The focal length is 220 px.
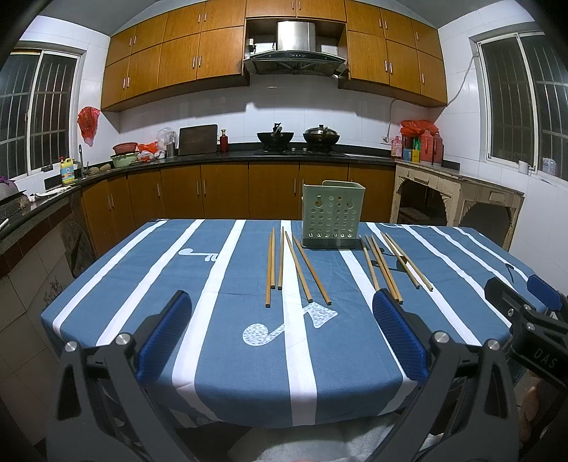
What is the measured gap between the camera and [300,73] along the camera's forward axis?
170.2 centimetres

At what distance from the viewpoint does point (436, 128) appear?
1.671m

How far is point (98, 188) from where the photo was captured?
116.4 cm

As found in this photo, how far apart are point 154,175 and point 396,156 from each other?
228.8cm

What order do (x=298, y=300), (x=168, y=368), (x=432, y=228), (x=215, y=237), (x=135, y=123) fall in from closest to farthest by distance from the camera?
(x=168, y=368) → (x=298, y=300) → (x=215, y=237) → (x=432, y=228) → (x=135, y=123)

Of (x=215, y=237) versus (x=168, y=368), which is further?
(x=215, y=237)

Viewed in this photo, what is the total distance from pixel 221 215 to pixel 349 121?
151.6cm

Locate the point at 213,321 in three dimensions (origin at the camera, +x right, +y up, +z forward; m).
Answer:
(-0.096, -0.123, 0.270)

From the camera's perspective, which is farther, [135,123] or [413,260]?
[135,123]

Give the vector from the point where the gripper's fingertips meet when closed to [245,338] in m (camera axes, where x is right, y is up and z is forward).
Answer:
(-0.048, -0.099, 0.117)

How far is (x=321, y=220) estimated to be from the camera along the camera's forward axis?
461mm

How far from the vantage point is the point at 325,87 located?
178.2 centimetres

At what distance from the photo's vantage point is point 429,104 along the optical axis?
5.419 feet

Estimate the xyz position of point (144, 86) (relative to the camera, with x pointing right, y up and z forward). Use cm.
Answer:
(-130.8, 137.2, 139.3)

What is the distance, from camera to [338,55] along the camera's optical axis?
1575mm

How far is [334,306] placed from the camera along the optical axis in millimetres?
309

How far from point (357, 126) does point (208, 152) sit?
1510 mm

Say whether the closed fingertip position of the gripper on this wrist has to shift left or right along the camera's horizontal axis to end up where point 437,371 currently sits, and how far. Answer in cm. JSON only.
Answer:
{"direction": "right", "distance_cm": 5.6}

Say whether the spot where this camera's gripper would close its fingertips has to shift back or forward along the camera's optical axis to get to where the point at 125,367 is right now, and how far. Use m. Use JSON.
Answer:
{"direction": "back", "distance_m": 0.079}

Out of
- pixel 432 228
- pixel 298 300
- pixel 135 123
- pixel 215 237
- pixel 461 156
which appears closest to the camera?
pixel 298 300

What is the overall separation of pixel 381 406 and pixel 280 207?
1.546 meters

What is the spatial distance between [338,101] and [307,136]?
0.602m

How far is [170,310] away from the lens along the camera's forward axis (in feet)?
0.304

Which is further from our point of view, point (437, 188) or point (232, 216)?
point (232, 216)

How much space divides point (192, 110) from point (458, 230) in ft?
7.712

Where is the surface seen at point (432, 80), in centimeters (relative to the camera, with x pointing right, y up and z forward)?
(146.9, 148.6, 136.9)

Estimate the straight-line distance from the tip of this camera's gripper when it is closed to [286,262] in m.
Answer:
0.296
